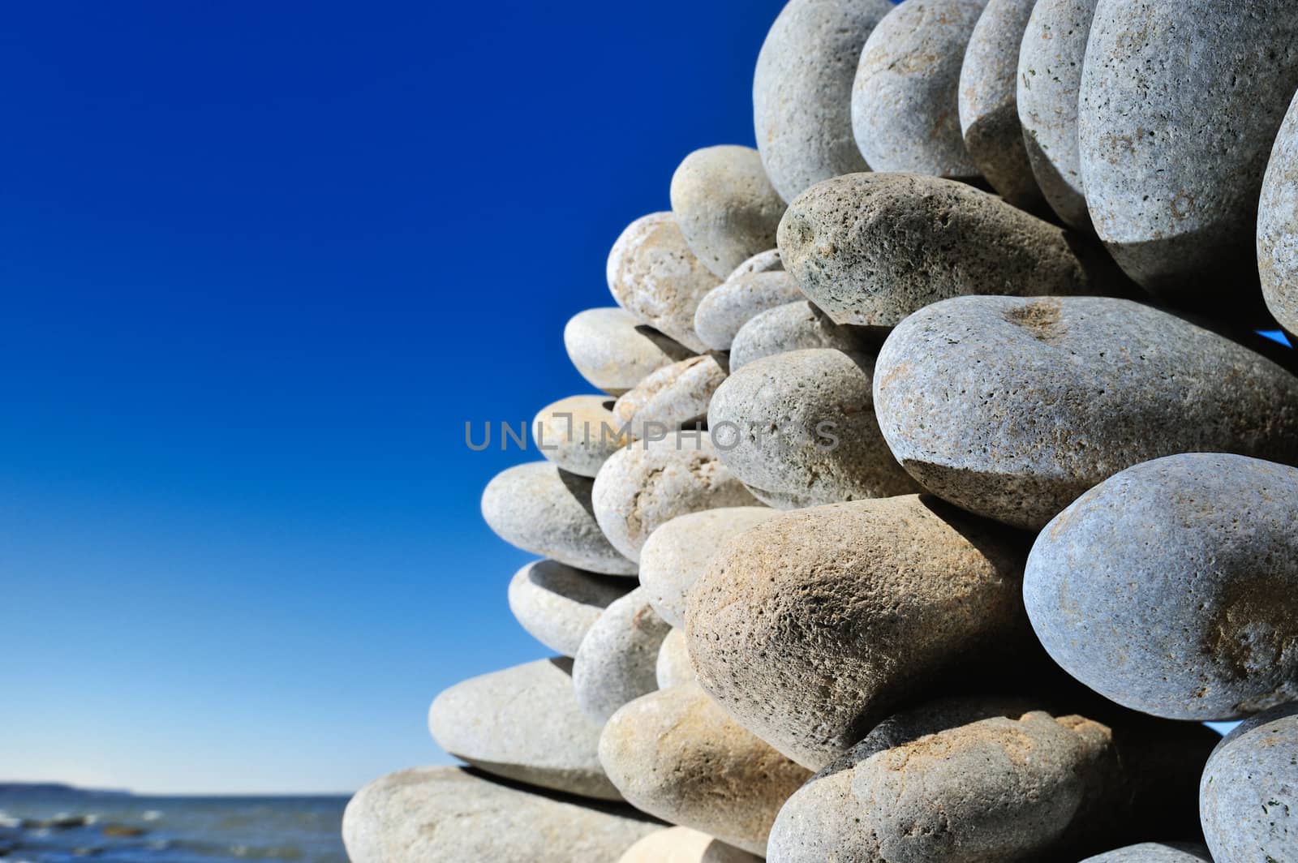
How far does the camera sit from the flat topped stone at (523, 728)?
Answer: Looks like 68.7 cm.
